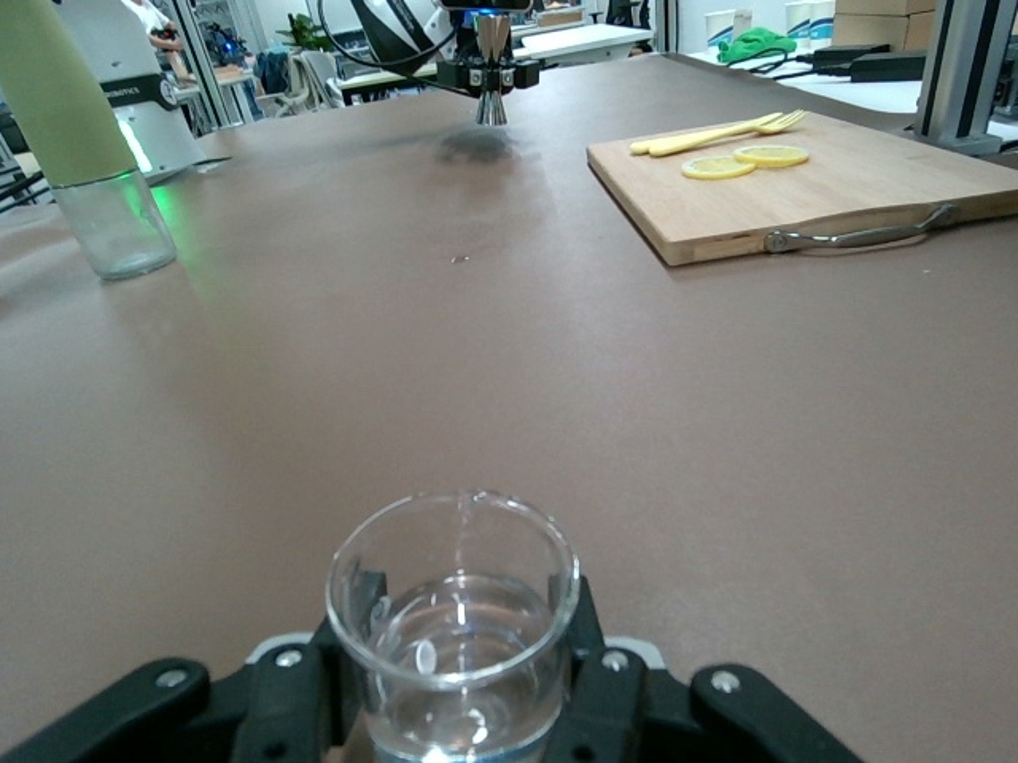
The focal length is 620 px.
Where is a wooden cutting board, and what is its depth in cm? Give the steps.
Location: (867, 178)
Edges: (621, 205), (979, 160)
Apparent span = √((979 - 621)² + (205 - 160)²) = 361 px
Real span ≈ 24.6 cm
Distance from the camera = focal length × real span / apparent span = 620 × 24.6 / 361 = 42.2 cm
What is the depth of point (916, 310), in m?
0.293
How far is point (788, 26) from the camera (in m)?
1.337
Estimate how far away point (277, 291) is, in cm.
45.3
